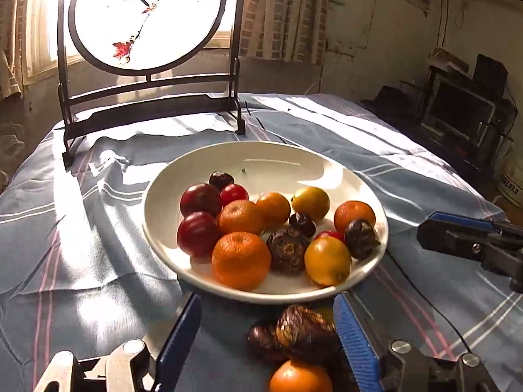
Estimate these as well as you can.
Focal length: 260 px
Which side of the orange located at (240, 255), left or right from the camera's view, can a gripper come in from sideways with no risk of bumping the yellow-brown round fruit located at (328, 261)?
Left.
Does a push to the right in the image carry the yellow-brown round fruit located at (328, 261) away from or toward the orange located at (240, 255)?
Away from.
